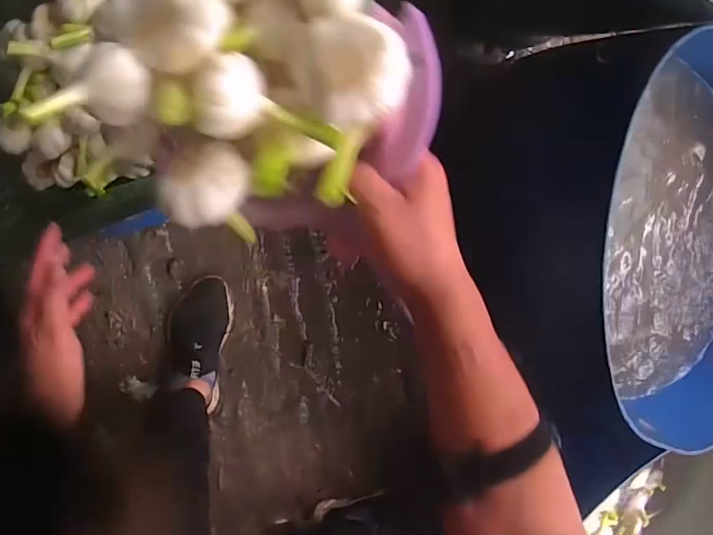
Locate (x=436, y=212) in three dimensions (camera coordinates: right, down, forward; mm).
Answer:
(52, -35, 336)

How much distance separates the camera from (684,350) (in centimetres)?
79.0

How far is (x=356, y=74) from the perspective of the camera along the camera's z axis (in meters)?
0.266

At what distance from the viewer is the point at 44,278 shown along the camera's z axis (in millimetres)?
353

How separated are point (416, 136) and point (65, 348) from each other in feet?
0.938

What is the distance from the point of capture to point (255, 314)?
85.8cm

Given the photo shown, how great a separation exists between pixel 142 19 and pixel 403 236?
0.204m

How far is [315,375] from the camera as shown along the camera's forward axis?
0.911 meters

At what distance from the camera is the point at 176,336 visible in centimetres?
81.8

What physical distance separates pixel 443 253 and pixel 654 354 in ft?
2.108

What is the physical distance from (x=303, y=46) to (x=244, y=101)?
4.5cm

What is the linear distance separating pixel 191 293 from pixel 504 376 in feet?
1.994

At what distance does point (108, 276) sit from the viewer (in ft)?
2.529

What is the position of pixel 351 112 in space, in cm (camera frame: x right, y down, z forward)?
(-0.1, -8.3, 27.7)

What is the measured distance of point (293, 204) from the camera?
0.378m

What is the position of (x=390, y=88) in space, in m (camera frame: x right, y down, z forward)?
(0.021, -0.097, 0.278)

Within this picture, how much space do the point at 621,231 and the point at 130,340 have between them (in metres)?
0.786

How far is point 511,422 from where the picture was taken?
31.1 cm
